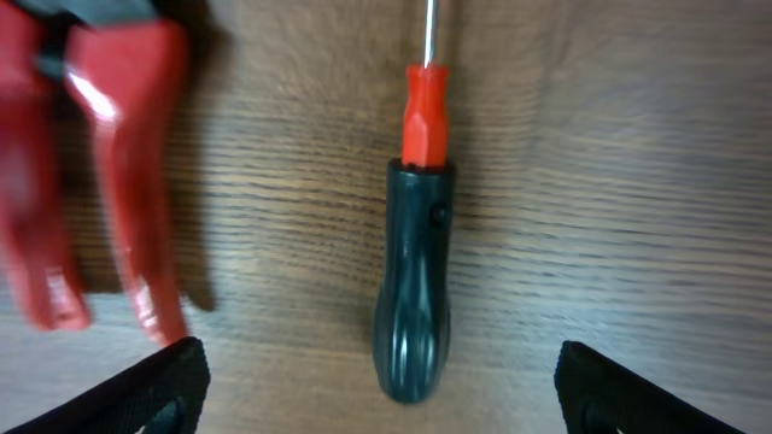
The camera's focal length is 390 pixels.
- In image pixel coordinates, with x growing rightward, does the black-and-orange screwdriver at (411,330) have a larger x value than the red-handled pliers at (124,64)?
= yes
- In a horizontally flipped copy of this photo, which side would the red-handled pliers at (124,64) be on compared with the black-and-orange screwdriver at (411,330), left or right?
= right
